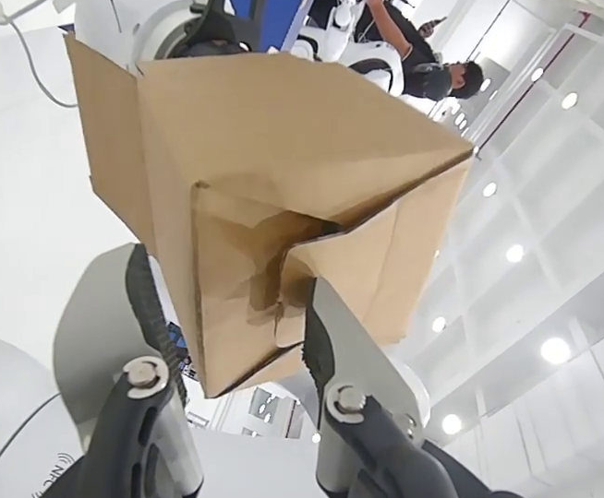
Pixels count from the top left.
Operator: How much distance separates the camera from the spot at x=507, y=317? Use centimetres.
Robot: 637.0 centimetres
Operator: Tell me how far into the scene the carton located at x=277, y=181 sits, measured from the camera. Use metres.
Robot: 0.110 metres
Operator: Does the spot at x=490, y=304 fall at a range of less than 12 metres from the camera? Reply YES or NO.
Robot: YES
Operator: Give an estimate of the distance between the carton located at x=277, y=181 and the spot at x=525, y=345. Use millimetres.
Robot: 6555 millimetres
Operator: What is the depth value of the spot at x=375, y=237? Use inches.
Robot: 5.2 inches
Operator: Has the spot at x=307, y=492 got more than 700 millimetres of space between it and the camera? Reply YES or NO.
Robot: NO
